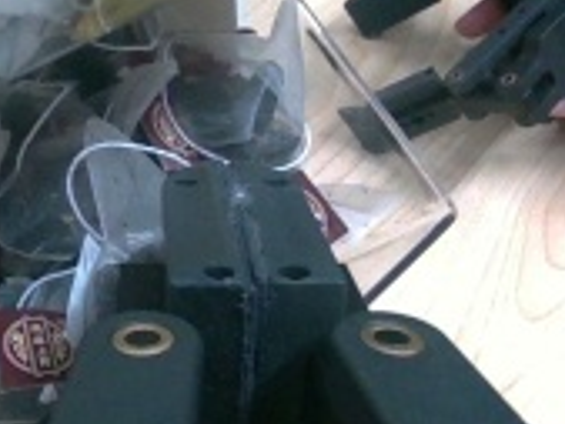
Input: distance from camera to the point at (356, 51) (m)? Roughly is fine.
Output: 0.36 metres
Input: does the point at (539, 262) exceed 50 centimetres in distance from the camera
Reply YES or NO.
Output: NO
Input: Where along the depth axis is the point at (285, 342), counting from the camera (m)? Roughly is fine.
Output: 0.08 metres
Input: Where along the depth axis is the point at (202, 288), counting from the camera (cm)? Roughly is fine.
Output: 8 centimetres
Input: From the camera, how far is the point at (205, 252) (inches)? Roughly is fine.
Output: 3 inches
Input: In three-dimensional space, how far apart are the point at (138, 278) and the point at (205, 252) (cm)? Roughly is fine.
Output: 1 centimetre
